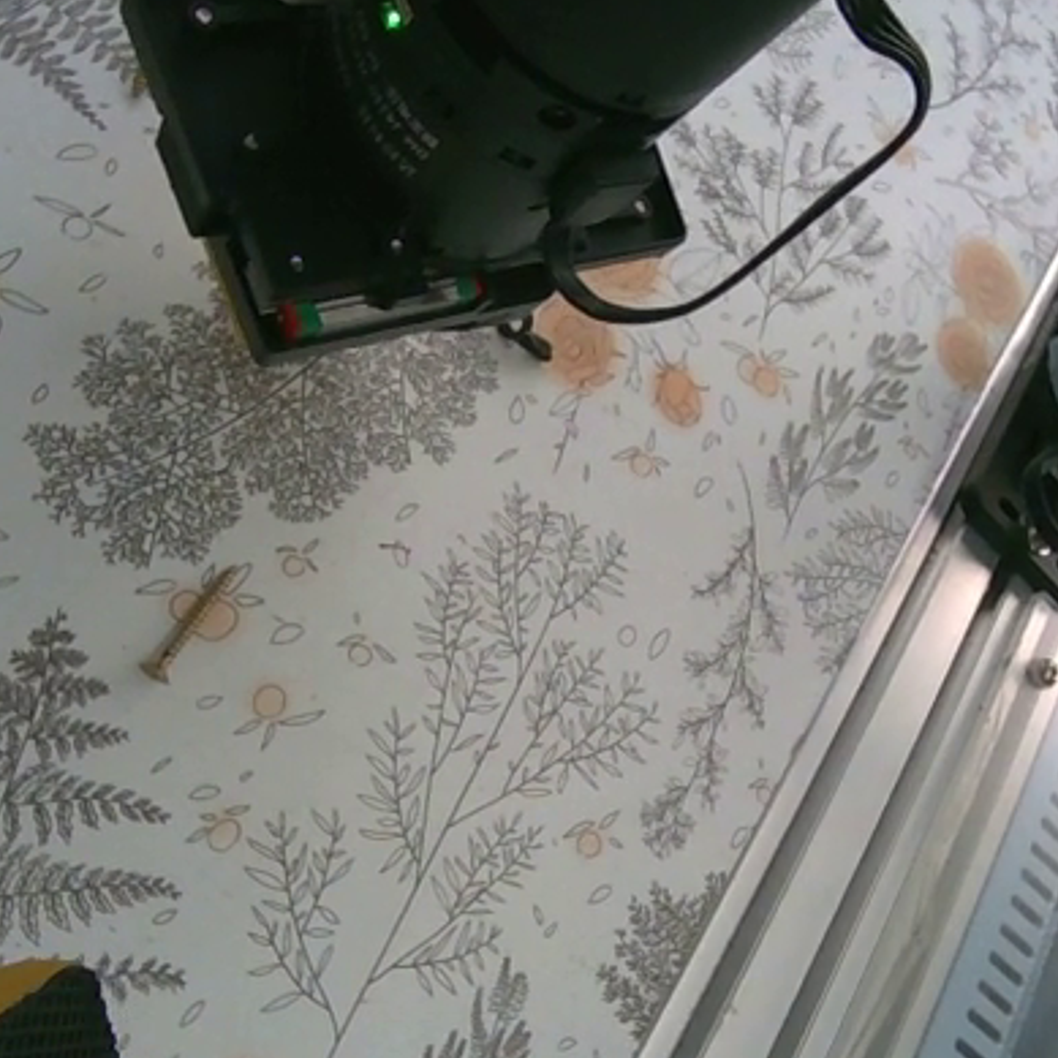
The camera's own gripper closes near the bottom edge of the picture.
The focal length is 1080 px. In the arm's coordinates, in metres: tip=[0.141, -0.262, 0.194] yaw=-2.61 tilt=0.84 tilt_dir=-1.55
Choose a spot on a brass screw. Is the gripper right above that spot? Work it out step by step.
Brass screw: pixel (191, 621)
Spot straight below the gripper: (248, 944)
Gap right in the picture: about -0.019 m
Gap up in the picture: about 0.076 m
Picture right, in the arm's axes = (cos(yaw), sin(yaw)) = (cos(-2.61), sin(-2.61)) = (-0.862, -0.507)
Picture up, in the arm's axes = (-sin(yaw), cos(yaw)) = (0.507, -0.862)
Move = gap right * picture right + gap up * picture up = -0.019 * (-0.862, -0.507) + 0.076 * (0.507, -0.862) = (0.055, -0.056) m
New position = tip + move = (0.141, -0.262) + (0.055, -0.056) = (0.196, -0.318) m
Length of the move = sqrt(0.055^2 + (-0.056)^2) = 0.078 m
Lined up (within 0.02 m)? 0.078 >= 0.02, so no
